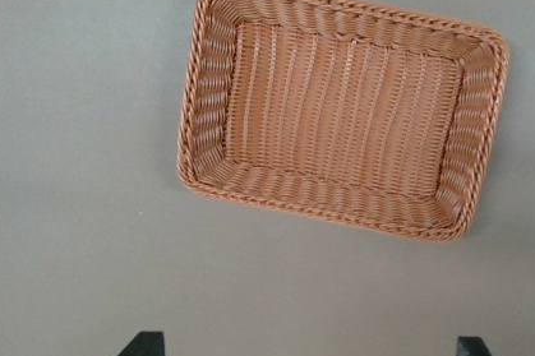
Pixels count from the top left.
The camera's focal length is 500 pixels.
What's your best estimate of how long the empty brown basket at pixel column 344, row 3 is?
345mm
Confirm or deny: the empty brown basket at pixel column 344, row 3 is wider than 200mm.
Yes
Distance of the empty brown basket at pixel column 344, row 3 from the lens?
529mm
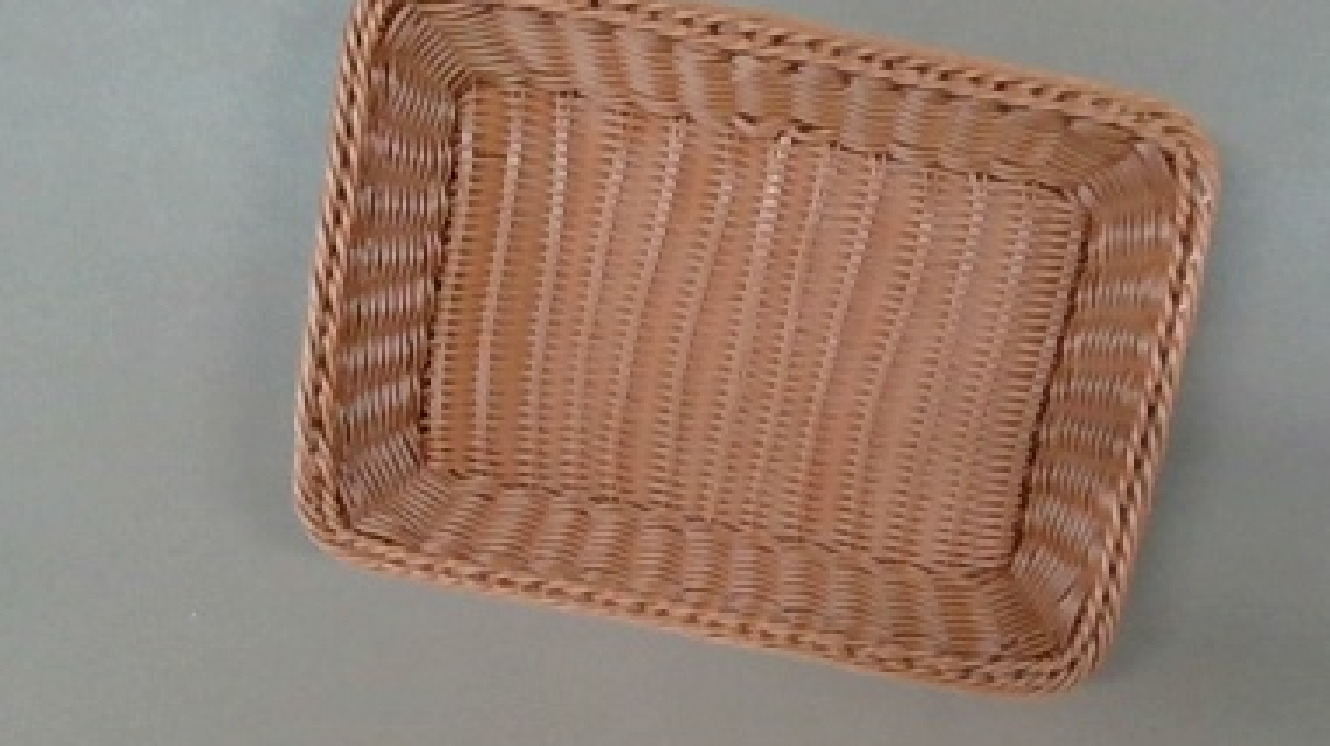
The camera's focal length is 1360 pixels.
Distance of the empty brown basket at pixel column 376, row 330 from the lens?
570mm
